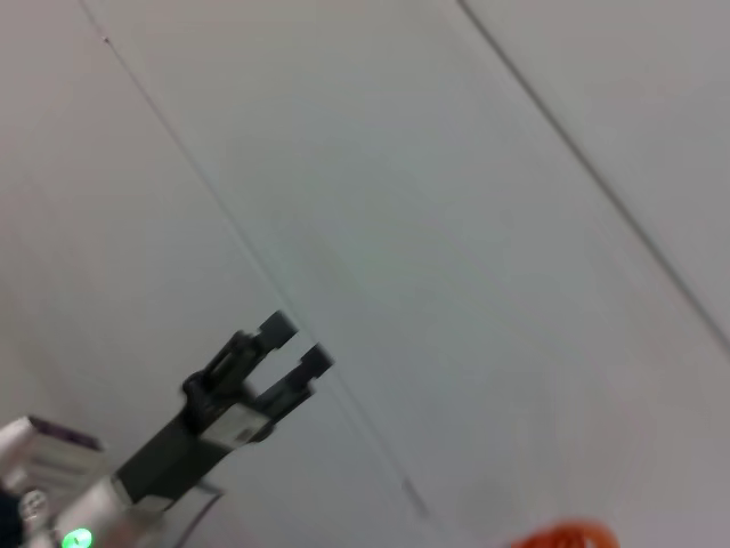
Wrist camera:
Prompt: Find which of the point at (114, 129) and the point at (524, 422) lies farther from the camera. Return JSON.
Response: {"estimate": "point at (114, 129)"}

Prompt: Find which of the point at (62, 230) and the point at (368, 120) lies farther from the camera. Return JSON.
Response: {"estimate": "point at (62, 230)"}

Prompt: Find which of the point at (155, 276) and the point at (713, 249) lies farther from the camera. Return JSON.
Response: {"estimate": "point at (155, 276)"}

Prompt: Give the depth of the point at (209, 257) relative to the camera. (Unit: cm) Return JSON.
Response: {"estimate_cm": 62.1}

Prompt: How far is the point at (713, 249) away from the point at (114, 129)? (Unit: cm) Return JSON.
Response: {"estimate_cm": 52.3}

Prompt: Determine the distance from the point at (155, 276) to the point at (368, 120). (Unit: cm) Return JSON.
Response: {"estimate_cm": 25.4}

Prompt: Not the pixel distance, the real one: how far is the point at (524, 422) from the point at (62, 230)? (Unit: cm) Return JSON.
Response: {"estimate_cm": 48.1}

